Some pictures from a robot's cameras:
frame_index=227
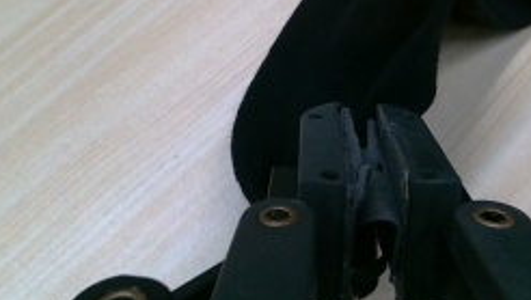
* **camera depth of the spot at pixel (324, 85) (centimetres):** 12.8
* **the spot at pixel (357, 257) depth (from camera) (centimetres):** 8.4
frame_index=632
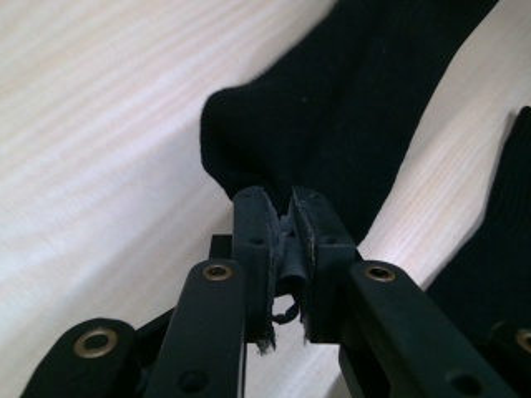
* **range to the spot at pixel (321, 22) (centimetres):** 22.4
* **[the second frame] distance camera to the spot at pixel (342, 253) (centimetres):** 8.0
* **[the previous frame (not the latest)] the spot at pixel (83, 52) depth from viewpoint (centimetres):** 17.5
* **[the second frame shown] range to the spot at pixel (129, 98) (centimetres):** 17.7
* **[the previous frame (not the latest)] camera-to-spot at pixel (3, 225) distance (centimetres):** 14.9
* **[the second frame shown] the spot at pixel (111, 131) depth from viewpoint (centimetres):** 16.8
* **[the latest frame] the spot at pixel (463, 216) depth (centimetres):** 20.1
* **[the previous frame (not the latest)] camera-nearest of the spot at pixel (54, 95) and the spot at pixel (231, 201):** spot at pixel (231, 201)
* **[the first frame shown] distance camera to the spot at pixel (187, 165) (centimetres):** 15.0
